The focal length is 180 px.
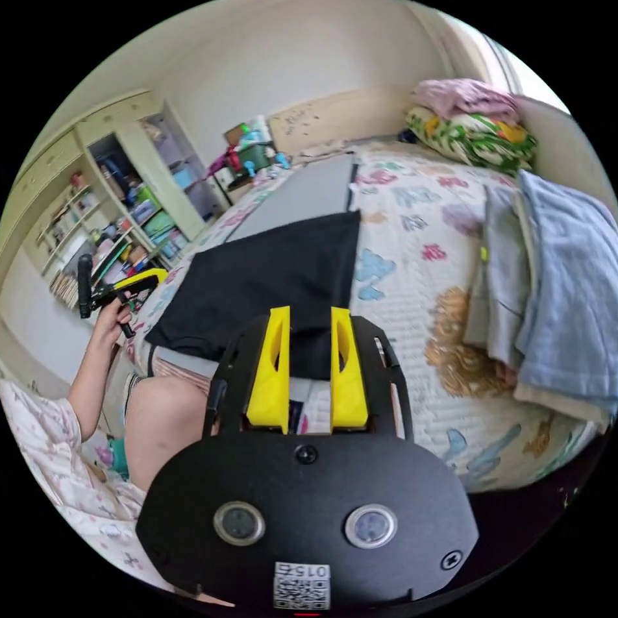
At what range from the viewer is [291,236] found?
17.20 inches

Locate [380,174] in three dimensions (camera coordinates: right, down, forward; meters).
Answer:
(0.303, -0.576, 0.632)

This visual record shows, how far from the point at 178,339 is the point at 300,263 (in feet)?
1.146

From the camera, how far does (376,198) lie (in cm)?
49.1

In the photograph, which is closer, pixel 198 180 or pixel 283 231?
pixel 283 231

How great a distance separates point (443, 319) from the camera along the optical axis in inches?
8.83

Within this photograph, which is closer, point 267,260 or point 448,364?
point 448,364

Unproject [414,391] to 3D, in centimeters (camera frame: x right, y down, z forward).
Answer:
(13.0, 10.0, 18.9)

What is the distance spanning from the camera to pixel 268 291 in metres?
0.352

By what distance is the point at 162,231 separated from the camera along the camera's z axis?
1.954 m

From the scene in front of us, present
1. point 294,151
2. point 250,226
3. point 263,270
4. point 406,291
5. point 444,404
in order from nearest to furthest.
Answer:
point 444,404
point 406,291
point 263,270
point 250,226
point 294,151

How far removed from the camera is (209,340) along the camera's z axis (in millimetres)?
338

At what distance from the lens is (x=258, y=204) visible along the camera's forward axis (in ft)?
3.001

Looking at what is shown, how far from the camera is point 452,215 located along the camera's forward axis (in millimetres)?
341

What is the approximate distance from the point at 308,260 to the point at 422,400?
308 millimetres

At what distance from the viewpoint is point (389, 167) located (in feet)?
2.232

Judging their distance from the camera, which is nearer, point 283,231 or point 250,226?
point 283,231

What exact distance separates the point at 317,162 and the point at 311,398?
161.6cm

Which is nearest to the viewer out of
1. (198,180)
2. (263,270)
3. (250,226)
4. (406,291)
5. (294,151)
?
(406,291)

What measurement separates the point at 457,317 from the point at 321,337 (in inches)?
8.16

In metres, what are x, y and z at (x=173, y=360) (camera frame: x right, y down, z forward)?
(-0.332, 0.124, 0.366)

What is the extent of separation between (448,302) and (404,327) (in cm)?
8.7

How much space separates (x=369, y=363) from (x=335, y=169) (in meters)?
1.122
